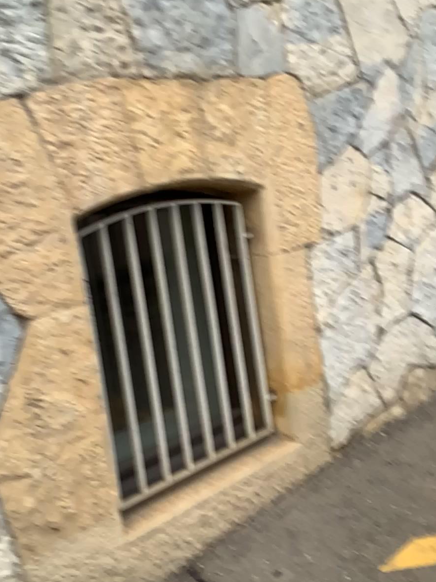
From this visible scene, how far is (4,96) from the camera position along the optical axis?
2126 mm

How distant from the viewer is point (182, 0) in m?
2.58

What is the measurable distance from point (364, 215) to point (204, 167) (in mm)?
965

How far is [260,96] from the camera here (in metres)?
2.87

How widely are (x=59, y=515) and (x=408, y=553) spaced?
3.17 feet

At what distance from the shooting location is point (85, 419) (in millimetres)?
2333

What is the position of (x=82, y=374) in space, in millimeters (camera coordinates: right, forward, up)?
(-404, 2323, -247)

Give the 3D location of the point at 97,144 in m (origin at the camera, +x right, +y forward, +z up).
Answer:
(-0.37, 2.36, 0.45)

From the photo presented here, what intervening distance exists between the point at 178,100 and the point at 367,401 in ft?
5.18

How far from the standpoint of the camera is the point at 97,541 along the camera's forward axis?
2.37 m

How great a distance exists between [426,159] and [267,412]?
4.89 ft

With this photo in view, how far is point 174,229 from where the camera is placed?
270 cm

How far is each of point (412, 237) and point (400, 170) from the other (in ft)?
1.04

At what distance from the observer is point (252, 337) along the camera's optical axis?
3.03 metres

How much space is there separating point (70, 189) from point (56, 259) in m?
0.22

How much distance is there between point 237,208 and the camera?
2923 mm

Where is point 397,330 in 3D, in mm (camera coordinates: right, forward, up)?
(809, 3568, -175)

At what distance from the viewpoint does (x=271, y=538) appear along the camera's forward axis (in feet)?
8.67
